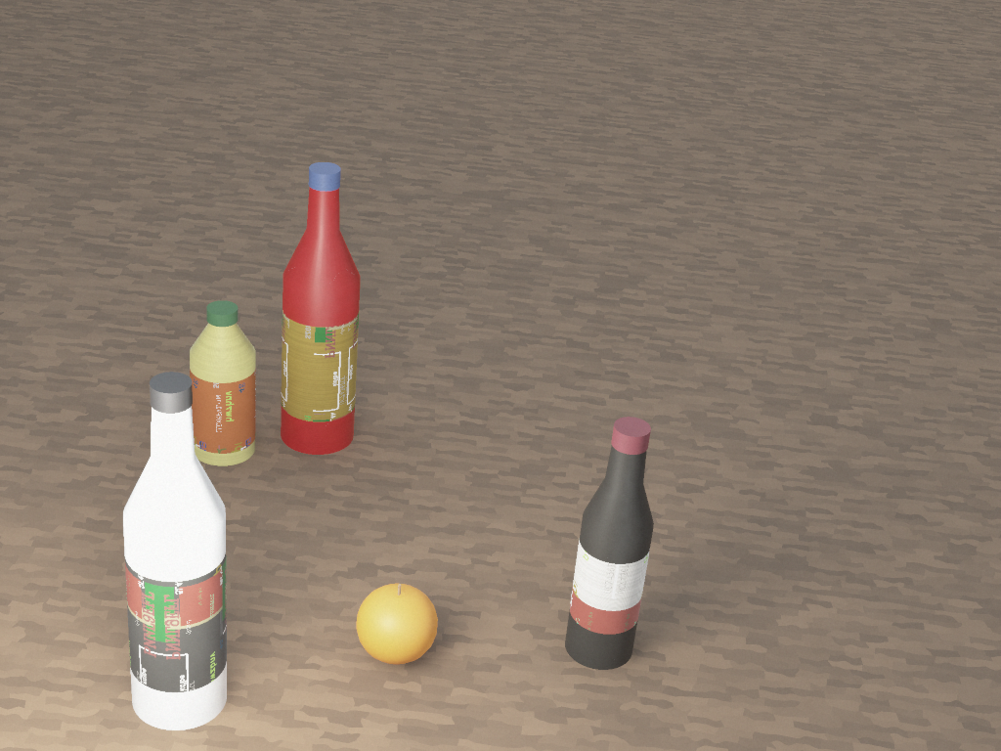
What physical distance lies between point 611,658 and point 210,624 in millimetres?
351

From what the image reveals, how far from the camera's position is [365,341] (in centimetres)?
177.7

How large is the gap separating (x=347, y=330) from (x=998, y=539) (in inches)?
27.08

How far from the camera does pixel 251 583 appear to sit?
1.382 metres

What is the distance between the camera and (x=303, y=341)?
150.2cm

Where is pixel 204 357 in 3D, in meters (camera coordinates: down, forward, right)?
(-0.018, 1.481, -0.287)

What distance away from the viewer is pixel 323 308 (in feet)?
4.861

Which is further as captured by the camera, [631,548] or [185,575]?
[631,548]

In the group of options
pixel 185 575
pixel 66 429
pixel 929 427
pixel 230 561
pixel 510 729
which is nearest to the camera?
pixel 185 575

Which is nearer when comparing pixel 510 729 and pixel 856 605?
pixel 510 729

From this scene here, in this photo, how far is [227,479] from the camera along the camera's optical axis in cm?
151.7

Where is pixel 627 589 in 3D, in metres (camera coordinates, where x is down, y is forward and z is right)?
(0.179, 1.280, 0.106)

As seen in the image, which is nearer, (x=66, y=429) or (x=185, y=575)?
(x=185, y=575)

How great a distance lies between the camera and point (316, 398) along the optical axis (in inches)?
60.35

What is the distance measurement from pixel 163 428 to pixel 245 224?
95.3 centimetres

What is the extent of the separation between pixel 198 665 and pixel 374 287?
78.3 centimetres

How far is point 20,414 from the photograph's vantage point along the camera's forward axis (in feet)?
5.202

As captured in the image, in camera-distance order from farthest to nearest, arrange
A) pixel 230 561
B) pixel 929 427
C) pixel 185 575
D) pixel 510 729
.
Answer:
pixel 929 427, pixel 230 561, pixel 510 729, pixel 185 575

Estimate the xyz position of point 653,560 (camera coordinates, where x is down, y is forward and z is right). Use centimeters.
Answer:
(17.7, 146.2, 14.6)

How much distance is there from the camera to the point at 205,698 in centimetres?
121.3

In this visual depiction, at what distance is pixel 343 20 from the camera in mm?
2782

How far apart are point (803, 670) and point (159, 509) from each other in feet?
1.920

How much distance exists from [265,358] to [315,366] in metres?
0.227
